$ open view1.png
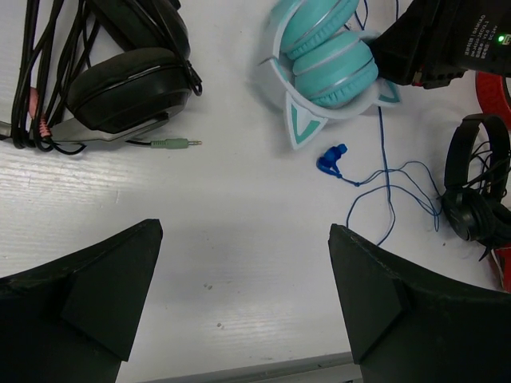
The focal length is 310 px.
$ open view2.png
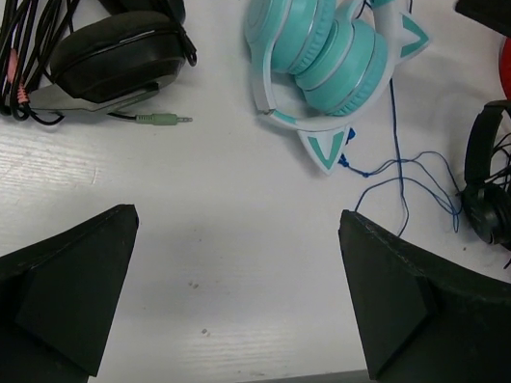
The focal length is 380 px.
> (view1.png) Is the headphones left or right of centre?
right
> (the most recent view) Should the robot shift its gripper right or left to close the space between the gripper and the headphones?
right
